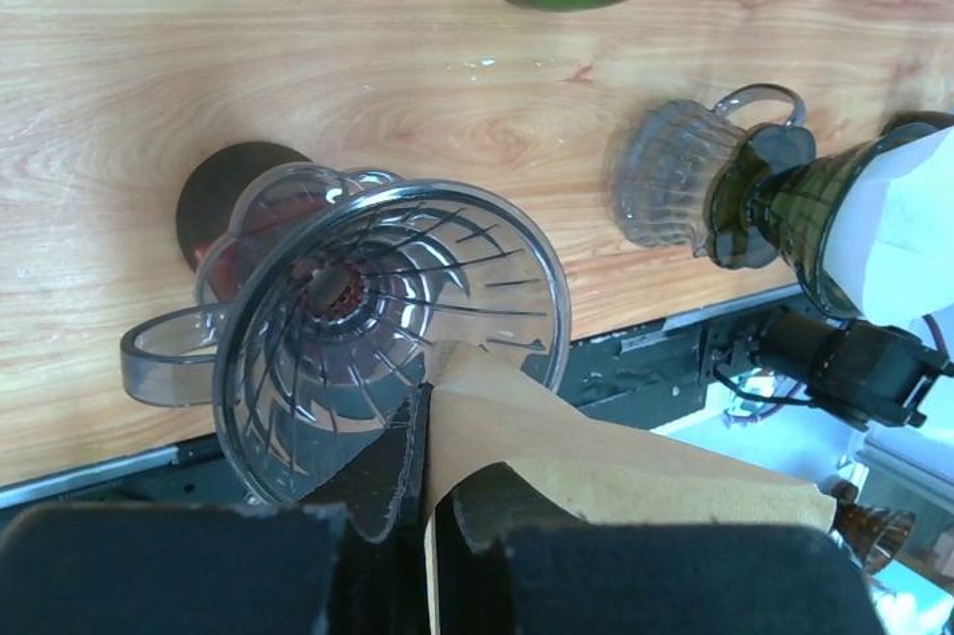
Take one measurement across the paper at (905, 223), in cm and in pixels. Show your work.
True size ≈ 8.9 cm
Edge pixels: (905, 144), (905, 323)
Apparent size = 323 − 144 = 179 px
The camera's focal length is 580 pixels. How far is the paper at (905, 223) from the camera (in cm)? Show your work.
Depth = focal length × true size ÷ apparent size = 580 × 8.9 ÷ 179 = 28.8 cm
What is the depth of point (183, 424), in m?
0.354
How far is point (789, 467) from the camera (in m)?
0.735
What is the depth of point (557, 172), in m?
0.409
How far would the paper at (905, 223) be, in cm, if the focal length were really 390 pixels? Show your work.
Depth = focal length × true size ÷ apparent size = 390 × 8.9 ÷ 179 = 19.4 cm
